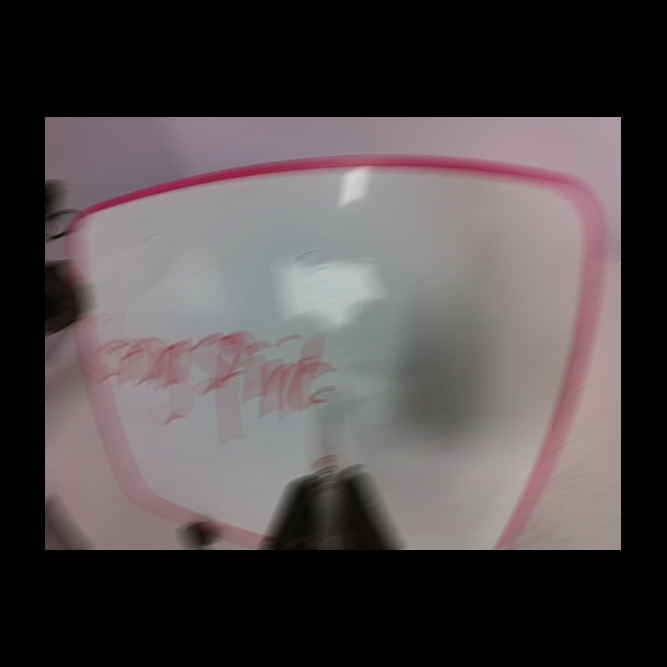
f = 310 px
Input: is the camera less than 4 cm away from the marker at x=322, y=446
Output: no
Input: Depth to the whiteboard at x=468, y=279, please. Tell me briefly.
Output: About 14.2 cm from the camera.
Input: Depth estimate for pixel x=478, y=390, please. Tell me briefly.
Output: 15.6 cm.
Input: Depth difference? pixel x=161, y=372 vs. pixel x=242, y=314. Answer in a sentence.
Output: I'd say 2.8 cm.
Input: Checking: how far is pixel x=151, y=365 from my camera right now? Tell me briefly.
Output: Around 20.4 cm.
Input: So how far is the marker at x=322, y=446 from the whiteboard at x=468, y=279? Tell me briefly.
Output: Estimated: 10.5 cm.
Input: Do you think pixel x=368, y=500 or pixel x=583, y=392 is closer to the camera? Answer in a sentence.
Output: Pixel x=368, y=500 is closer to the camera.
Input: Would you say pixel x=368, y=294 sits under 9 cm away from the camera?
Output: no
